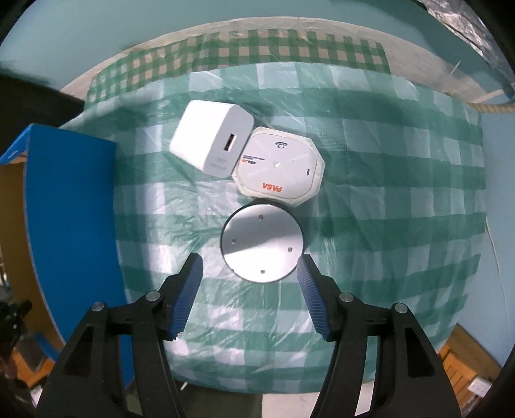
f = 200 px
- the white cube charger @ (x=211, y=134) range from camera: 4.6 inches
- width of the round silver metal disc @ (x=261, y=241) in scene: 2.3 inches
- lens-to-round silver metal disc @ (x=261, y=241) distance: 5.4 inches
